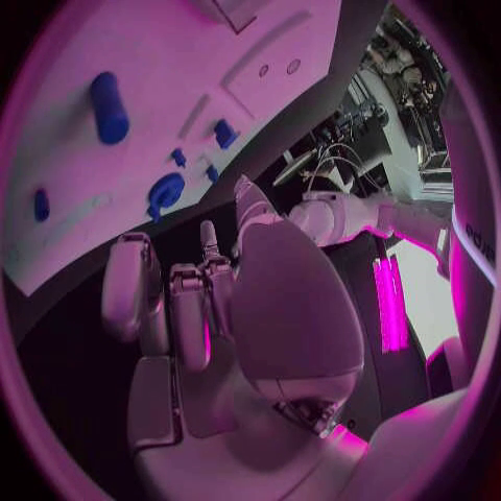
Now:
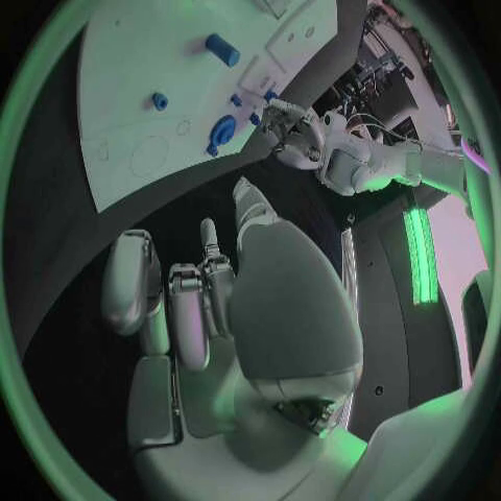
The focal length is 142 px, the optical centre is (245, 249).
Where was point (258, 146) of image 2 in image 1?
[220, 194]
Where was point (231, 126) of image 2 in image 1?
[176, 186]
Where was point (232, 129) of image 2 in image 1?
[178, 189]
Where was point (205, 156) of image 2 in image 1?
[146, 218]
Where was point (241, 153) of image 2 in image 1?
[199, 204]
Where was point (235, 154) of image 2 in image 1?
[191, 206]
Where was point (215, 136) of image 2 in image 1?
[155, 198]
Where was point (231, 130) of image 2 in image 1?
[177, 190]
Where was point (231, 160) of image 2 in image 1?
[185, 212]
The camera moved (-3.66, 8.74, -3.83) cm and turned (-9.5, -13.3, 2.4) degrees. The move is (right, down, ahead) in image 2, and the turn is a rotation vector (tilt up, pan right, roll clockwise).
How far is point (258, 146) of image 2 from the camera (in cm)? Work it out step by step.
Match in image 1: (220, 194)
Lens distortion: too large to triangulate
Depth by eye ≈ 48.7 cm
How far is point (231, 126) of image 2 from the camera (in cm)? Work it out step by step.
Match in image 1: (176, 186)
Lens distortion: too large to triangulate
Depth by eye ≈ 23.3 cm
